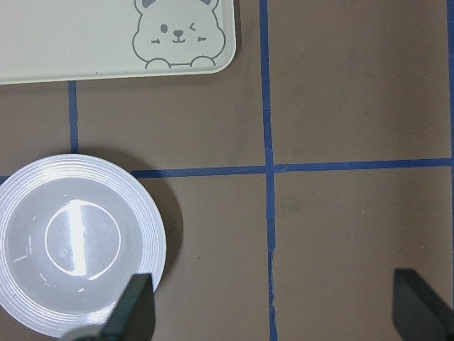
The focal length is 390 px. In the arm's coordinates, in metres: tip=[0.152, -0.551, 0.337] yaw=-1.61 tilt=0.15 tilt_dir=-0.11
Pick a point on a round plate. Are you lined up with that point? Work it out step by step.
Round plate: pixel (72, 224)
Where the gripper would land: (250, 193)
Gap right in the picture ~ -0.223 m
Gap up in the picture ~ -0.034 m
Picture right, in the arm's axes = (cos(yaw), sin(yaw)) = (cos(-1.61), sin(-1.61)) = (-0.039, -0.999)
Picture up, in the arm's axes = (-sin(yaw), cos(yaw)) = (0.999, -0.039)
Move = gap right * picture right + gap up * picture up = -0.223 * (-0.039, -0.999) + (-0.034) * (0.999, -0.039) = (-0.025, 0.224) m
Target = tip + move = (0.152, -0.551) + (-0.025, 0.224) = (0.127, -0.327) m
Distance to move = sqrt((-0.025)**2 + 0.224**2) = 0.225 m
Lined up (within 0.02 m)? 0.225 >= 0.02, so no
